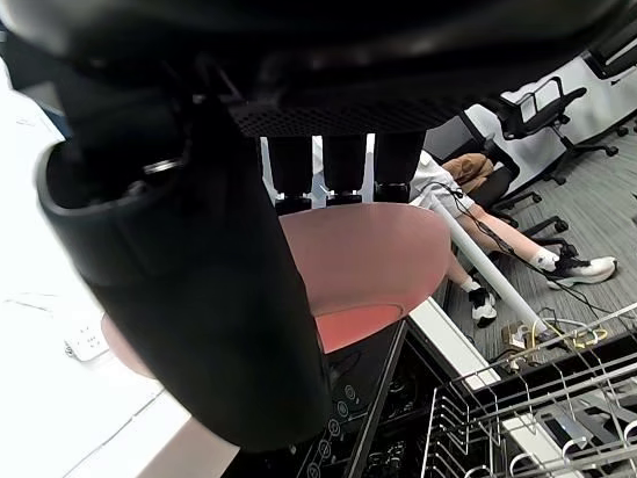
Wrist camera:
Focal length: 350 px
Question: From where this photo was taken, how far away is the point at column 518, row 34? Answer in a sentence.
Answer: That's 44 mm.

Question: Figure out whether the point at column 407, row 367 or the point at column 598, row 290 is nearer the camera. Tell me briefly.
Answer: the point at column 407, row 367

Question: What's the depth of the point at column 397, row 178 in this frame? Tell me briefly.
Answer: Somewhere near 124 mm.

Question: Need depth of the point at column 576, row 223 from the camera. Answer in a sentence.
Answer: It's 1857 mm away.

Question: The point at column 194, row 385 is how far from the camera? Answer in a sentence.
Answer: It's about 67 mm away.

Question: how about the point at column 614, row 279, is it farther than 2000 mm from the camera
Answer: No

